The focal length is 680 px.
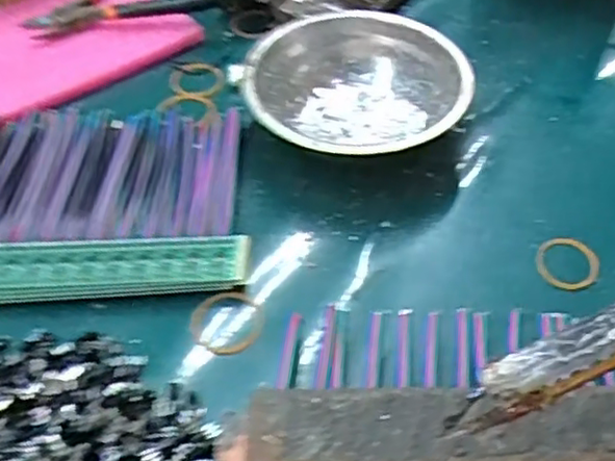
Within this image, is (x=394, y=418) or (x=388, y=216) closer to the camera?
(x=394, y=418)

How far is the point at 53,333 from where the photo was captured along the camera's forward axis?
33.4 cm

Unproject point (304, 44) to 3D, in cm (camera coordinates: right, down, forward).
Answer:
(0.0, -11.6, 42.9)

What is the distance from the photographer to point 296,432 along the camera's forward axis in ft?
0.841

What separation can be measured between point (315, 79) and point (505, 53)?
0.138m

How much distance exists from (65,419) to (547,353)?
0.196 meters

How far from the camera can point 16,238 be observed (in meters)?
0.366

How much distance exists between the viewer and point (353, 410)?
0.260 metres

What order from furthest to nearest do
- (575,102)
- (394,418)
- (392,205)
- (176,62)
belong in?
(176,62) → (575,102) → (392,205) → (394,418)

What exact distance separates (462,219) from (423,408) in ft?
0.459

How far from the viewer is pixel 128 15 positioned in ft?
1.580

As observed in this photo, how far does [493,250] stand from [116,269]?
7.40 inches

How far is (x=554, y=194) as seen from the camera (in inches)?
14.79

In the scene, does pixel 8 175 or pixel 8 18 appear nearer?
pixel 8 175

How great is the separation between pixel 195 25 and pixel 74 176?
5.99 inches

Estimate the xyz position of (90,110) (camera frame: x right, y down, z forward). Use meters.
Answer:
(-0.125, -0.071, 0.429)

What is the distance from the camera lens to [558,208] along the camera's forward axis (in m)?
0.368

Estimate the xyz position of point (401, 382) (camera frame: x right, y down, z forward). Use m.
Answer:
(0.045, 0.071, 0.316)

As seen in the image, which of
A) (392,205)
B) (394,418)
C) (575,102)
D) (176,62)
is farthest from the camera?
(176,62)

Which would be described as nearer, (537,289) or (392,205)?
(537,289)

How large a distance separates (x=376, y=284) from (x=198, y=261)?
87 millimetres

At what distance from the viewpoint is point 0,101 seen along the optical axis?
443 millimetres

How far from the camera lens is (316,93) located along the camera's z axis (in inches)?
17.22
